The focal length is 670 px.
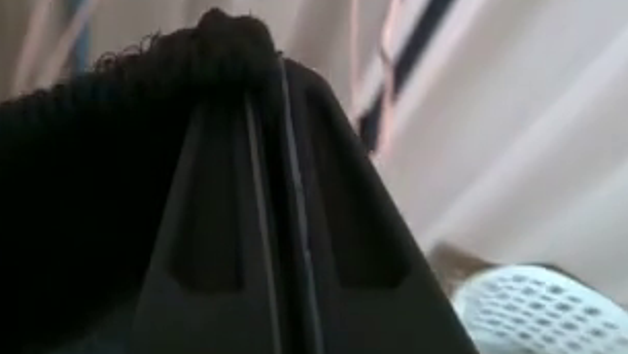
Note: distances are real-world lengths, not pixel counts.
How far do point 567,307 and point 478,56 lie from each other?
2.176ft

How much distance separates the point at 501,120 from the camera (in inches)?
36.38

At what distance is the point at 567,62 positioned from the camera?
82.8 cm

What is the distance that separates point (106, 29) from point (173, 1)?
96 millimetres

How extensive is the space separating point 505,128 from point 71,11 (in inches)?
23.14

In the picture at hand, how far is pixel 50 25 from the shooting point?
827mm

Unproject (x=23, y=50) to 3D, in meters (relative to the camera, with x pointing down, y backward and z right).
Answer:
(-0.176, -0.882, -0.407)

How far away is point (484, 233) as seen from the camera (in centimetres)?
119.1

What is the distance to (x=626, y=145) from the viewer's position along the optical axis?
0.937 meters

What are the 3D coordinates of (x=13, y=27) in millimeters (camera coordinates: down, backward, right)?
(-207, -869, -418)

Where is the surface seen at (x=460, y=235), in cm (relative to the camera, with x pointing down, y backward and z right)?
(9.6, -120.8, 24.3)

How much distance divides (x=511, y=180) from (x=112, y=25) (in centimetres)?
62.2

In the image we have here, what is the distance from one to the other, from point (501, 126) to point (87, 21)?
0.560m

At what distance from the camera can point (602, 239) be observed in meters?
1.147

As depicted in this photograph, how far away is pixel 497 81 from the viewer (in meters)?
0.884

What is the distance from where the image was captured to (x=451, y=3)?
53.9 cm

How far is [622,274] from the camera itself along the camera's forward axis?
1217 millimetres
